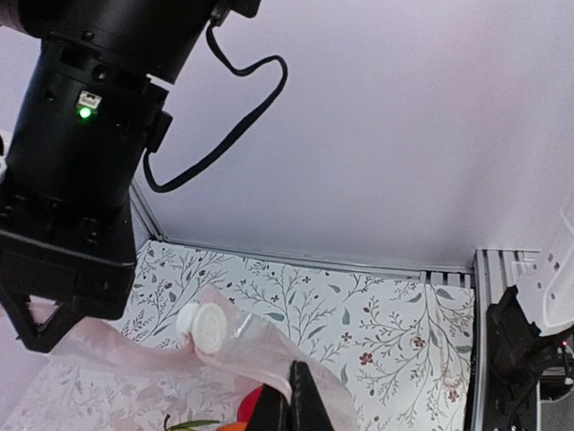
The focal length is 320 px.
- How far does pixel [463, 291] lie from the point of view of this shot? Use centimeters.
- 43.3 centimetres
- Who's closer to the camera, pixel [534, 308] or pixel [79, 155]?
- pixel [79, 155]
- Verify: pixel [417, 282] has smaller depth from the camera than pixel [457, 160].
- no
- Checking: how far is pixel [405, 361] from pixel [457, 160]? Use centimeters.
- 28.7 centimetres
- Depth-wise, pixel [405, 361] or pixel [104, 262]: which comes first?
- pixel [104, 262]
